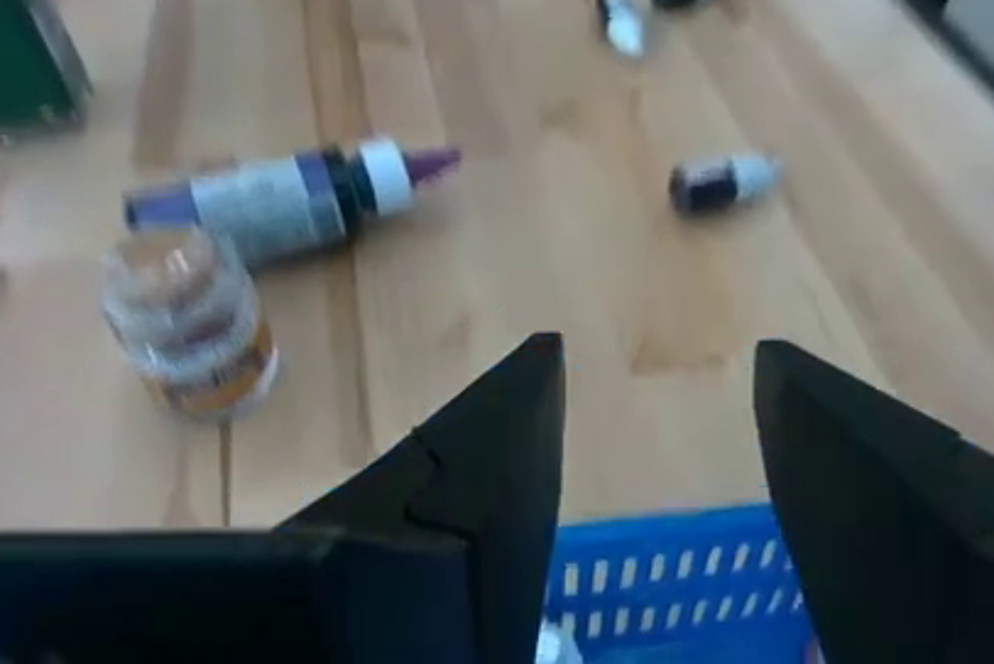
the bottle seen at (285, 207) L/R: left
tool tip to the bottle seen at (285, 207) along axis: 17 centimetres
